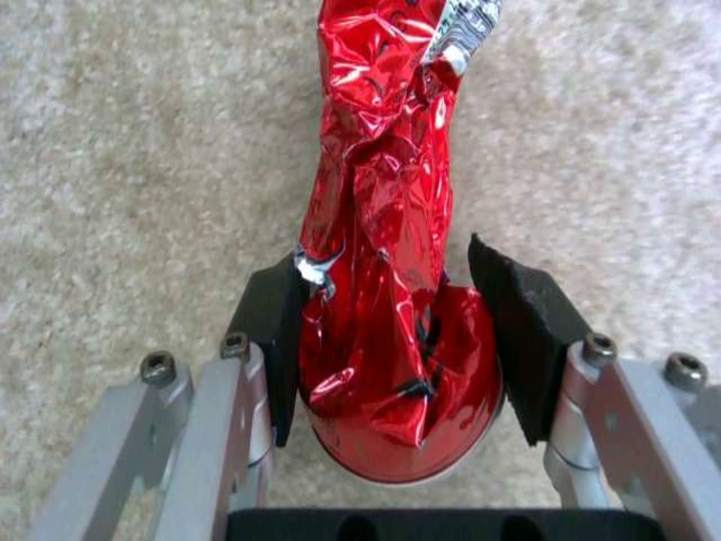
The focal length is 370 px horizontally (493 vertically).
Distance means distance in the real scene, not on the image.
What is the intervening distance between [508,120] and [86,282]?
0.511 feet

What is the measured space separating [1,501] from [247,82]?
12.4 cm

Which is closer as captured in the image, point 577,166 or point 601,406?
point 601,406

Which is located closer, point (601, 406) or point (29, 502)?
point (601, 406)

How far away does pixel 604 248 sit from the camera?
135 millimetres

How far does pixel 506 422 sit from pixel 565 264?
49mm

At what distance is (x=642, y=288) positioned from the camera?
5.23 inches

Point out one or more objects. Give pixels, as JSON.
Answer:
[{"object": "crushed red can", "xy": [383, 226]}]

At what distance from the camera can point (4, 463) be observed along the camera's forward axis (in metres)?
0.11

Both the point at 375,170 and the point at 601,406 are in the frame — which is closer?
the point at 601,406

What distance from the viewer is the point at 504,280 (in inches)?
4.12

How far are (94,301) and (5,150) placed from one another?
0.172 feet

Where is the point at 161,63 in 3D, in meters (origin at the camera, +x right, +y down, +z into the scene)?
(-0.074, -0.057, 0.134)

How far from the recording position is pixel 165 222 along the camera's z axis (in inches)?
4.87

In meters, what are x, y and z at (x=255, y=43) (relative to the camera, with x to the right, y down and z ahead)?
(-0.041, -0.065, 0.139)

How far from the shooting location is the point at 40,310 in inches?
4.58

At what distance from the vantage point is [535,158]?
0.14 m

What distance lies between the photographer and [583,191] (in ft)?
0.45
